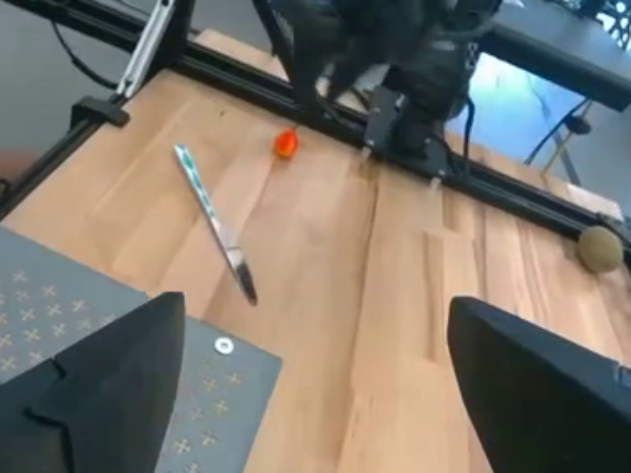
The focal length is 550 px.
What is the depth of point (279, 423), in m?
0.419
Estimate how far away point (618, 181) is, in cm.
327.5
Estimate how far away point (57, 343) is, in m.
0.239
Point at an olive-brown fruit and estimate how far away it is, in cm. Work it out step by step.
Location: (601, 249)
Edges: (593, 227), (607, 271)
Span in pixels = sqrt((607 - 593)^2 + (271 - 227)^2) = 46 px
Physical span: about 6.4 cm
Distance from the camera = focal length * physical span / span in pixels = 550 * 6.4 / 46 = 76.5 cm
